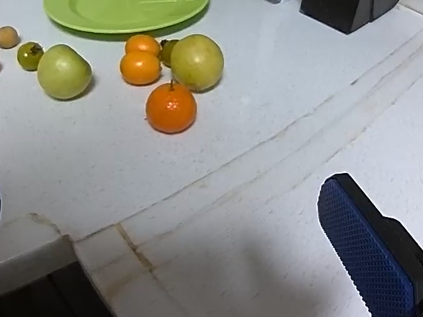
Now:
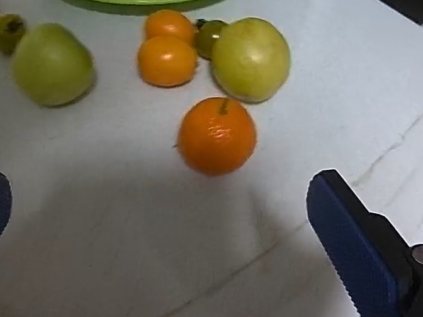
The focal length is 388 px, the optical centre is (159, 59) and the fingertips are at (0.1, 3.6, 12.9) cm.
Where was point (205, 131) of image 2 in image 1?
[161, 104]
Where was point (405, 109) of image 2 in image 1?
[320, 91]
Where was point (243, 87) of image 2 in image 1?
[190, 79]
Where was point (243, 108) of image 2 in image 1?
[189, 91]
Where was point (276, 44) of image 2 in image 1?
[210, 50]
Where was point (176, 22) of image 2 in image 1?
[147, 43]
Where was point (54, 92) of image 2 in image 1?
[65, 89]
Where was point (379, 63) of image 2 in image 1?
[304, 63]
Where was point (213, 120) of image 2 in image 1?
[165, 96]
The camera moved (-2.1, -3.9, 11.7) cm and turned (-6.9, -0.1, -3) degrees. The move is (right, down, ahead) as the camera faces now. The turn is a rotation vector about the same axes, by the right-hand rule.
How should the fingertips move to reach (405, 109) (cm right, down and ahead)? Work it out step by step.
In image 1: (320, 91)
Lens distortion: too large to triangulate
Estimated depth ≈ 23.9 cm
Right of the camera ≈ 17.8 cm
Down from the camera ≈ 3.6 cm
From the fingertips = (right, down, depth) - fingertips = (17.8, 3.6, 23.9) - (0.1, 3.6, 12.9) = (17.7, 0.0, 11.0) cm
Between the fingers? no
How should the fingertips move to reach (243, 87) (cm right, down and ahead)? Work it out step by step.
In image 1: (190, 79)
Lens distortion: small
Corrected for the turn = (190, 79) rotated by (6.9, 0.1, 3) degrees = (191, 34)
Shift in y = 34 - 87 = -53 px
Pixels from centre = 34 - 59 = -25 px
Depth = (focal length · move down - pixels from centre · move ahead) / shift = (388 · (-3.9) - (-25) · 11.7) / (-53) = (-1513.2 - (-292.5)) / (-53) = -1220.7 / (-53) = 23.0 cm
Right of the camera = (x - centre x) · depth / focal length = (243 - 159) · 23.0 / 388 = 5.0 cm
Down from the camera = (y - centre y) · depth / focal length = (87 - 59) · 23.0 / 388 = 1.7 cm
From the fingertips = (right, down, depth) - fingertips = (5.0, 1.7, 23.0) - (0.1, 3.6, 12.9) = (4.9, -1.9, 10.1) cm
Between the fingers? no
